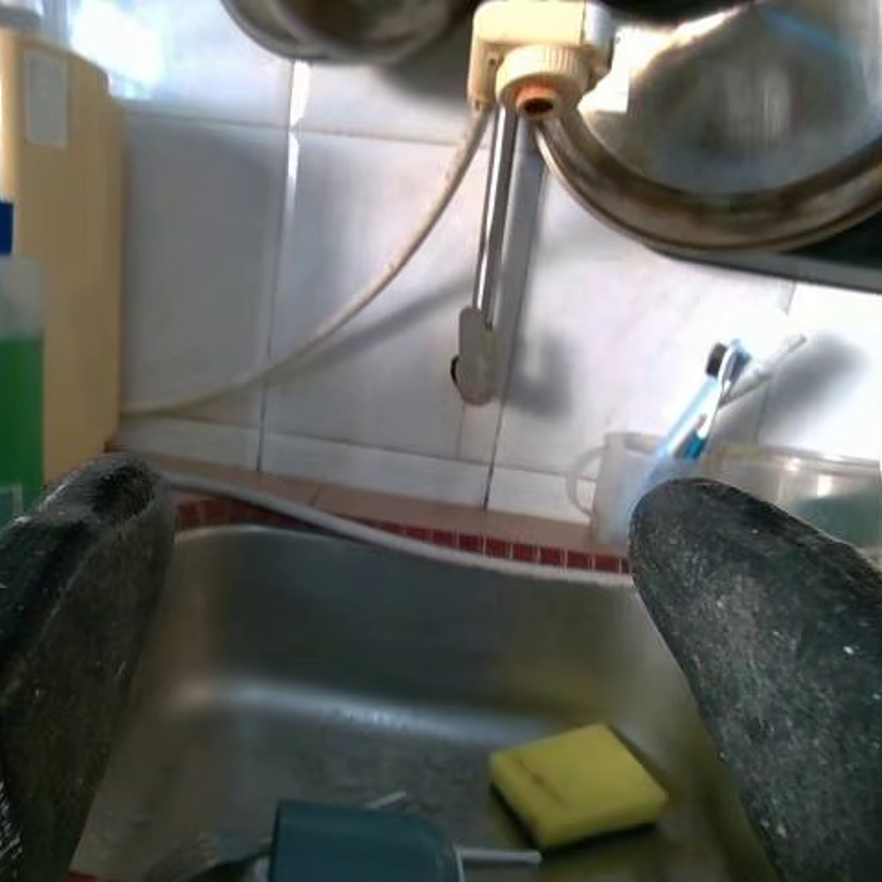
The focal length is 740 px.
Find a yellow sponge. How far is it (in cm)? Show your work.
Location: (574, 785)
Edges: (565, 734), (591, 835)
Apparent span = √((591 - 565)² + (835 - 734)²) = 104 px
Actual span ≈ 6.9 cm
Distance from the camera = focal length · actual span / apparent span = 740 · 6.9 / 104 = 49.1 cm
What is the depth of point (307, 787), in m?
0.491
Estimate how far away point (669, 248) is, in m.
0.518
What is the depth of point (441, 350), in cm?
57.9
